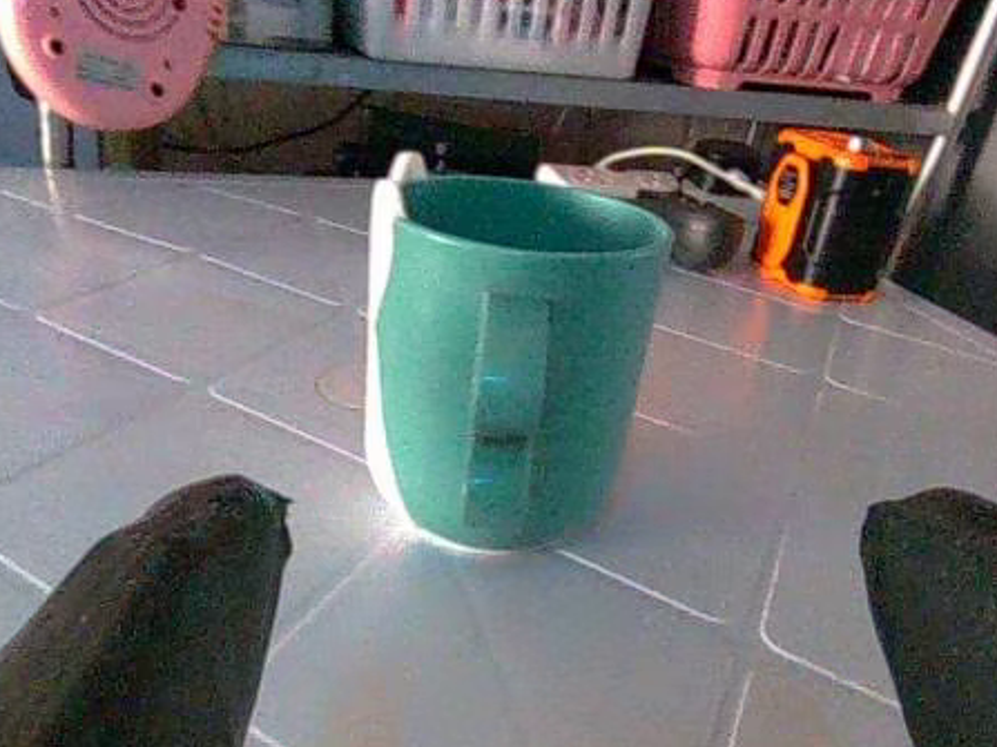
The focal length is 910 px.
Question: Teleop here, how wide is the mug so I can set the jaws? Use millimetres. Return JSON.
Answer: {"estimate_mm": 76}

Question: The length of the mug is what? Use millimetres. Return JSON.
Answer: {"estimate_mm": 115}

